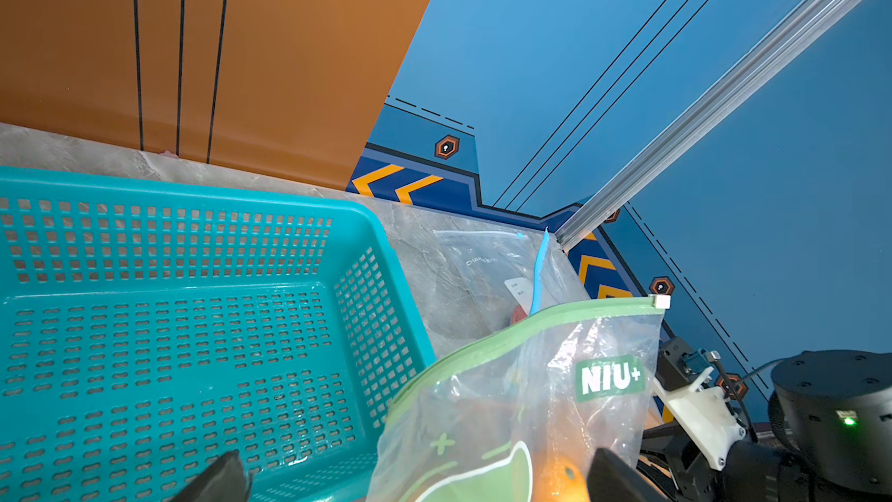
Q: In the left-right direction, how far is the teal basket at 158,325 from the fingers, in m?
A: 0.244 m to the left
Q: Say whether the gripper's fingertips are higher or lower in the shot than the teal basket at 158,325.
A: lower
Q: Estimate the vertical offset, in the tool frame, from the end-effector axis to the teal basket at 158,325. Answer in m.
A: 0.106 m down
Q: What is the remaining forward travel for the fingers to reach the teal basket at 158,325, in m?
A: 0.210 m
